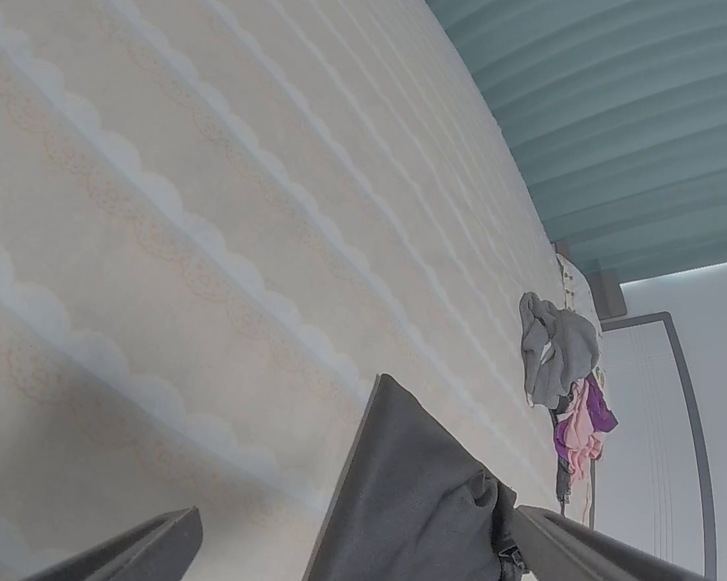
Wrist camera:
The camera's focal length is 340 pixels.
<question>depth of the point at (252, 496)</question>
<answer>5.4 inches</answer>
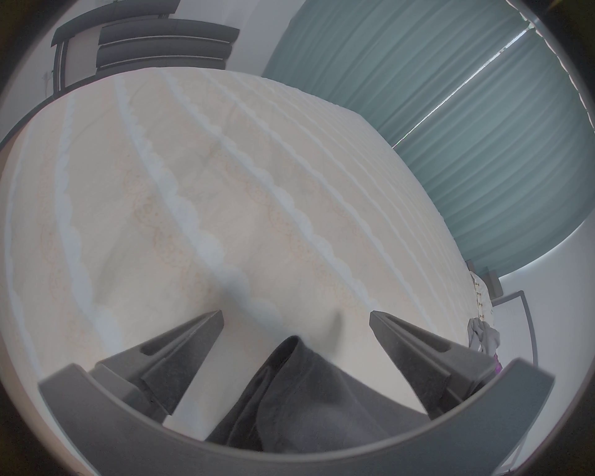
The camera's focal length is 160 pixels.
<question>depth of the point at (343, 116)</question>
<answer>21.1 inches</answer>
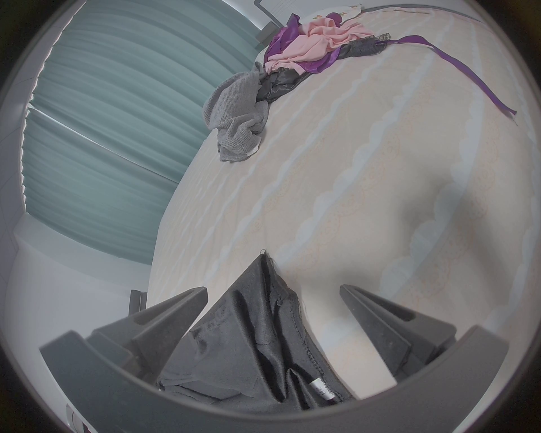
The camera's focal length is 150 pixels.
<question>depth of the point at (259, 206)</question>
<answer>7.2 inches</answer>
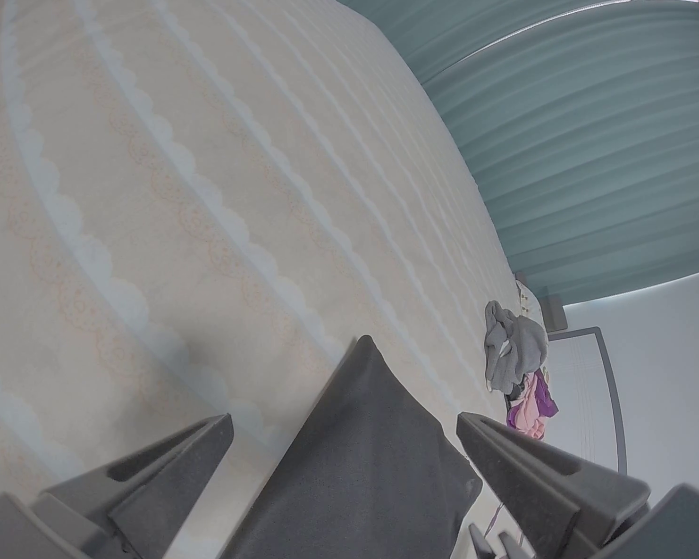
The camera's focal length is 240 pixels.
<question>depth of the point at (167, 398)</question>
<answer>3.6 inches</answer>
